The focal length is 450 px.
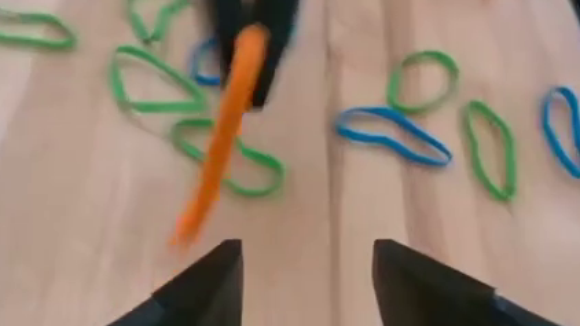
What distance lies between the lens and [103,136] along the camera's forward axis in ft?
0.832

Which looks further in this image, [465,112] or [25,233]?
[465,112]

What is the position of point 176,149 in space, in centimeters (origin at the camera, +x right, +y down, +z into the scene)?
(-6.7, -0.8, 25.9)

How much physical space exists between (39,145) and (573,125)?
14.16 inches

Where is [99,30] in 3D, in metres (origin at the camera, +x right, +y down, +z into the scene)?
(-0.127, -0.088, 0.295)

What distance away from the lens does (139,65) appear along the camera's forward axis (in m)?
0.286

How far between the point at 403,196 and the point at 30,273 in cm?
20.8

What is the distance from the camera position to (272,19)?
0.377 ft

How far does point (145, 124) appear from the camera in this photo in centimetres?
26.4

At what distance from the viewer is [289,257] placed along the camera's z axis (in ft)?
0.779

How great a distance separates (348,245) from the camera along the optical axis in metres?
0.249

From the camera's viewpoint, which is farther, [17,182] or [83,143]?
[83,143]

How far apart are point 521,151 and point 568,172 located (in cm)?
3.4

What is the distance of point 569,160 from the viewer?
312mm

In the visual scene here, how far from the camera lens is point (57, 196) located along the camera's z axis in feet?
0.751

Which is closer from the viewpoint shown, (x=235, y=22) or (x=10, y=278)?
(x=235, y=22)

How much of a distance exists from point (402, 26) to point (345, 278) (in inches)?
8.42
